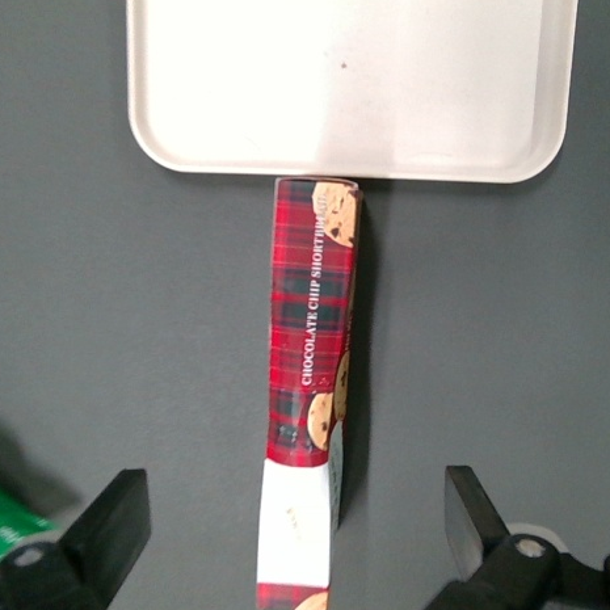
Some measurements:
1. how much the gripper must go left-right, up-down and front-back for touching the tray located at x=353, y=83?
Estimate: 27 millimetres right, 162 millimetres up and 178 millimetres forward.
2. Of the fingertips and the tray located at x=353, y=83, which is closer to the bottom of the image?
The fingertips are closer to the bottom edge than the tray located at x=353, y=83.
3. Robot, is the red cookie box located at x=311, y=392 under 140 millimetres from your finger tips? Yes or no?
yes
